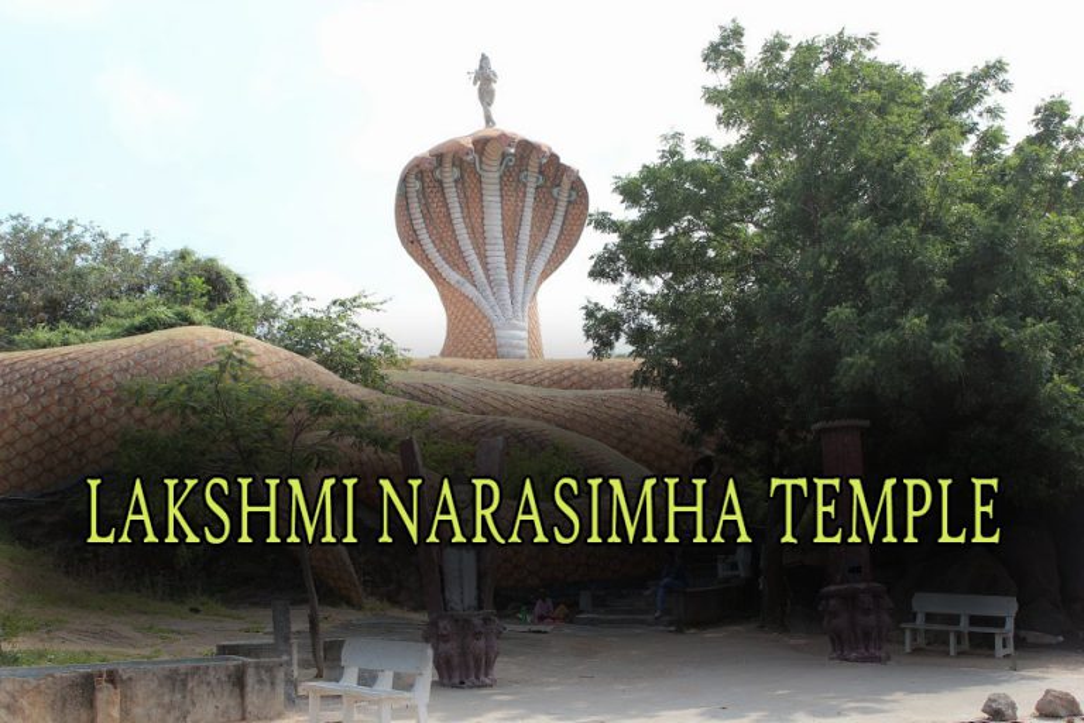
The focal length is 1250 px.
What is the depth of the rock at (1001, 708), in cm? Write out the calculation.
Edges: (981, 708), (1018, 708)
Actual span: about 22.3 cm
Apparent span = 1018 - 981 = 37 px
Depth = focal length * actual span / apparent span = 1250 * 22.3 / 37 = 753.4 cm
